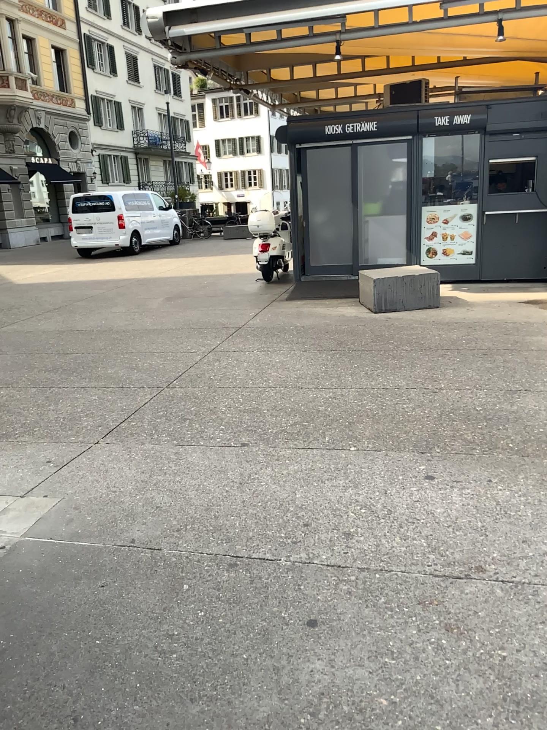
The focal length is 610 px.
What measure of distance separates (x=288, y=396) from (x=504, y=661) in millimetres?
2657

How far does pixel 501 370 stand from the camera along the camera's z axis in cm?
459

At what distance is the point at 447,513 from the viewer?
8.83ft

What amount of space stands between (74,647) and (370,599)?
1029mm

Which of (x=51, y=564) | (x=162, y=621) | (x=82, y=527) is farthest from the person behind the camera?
(x=82, y=527)

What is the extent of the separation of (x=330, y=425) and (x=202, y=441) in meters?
0.81

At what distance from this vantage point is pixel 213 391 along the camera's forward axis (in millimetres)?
4602

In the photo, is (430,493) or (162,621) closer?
(162,621)

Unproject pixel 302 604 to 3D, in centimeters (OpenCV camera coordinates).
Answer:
(11, 88, 217)

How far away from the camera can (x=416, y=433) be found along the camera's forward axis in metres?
3.58

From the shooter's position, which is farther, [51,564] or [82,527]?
[82,527]

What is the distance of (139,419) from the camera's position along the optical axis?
4.13m

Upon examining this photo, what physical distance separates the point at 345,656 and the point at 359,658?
0.05 meters

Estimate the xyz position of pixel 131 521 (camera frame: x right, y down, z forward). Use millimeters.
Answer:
(-649, 757, 2787)

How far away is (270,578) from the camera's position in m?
2.32

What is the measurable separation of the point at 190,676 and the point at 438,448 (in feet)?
6.42

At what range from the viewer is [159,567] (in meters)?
2.43

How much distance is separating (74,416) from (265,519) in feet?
6.80

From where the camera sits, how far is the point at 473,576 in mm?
2264

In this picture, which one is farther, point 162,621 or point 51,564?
point 51,564

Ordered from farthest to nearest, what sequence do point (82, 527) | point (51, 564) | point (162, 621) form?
point (82, 527) → point (51, 564) → point (162, 621)

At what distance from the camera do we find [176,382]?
4863 mm

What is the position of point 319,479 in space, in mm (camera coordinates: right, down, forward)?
(240, 625, 3109)
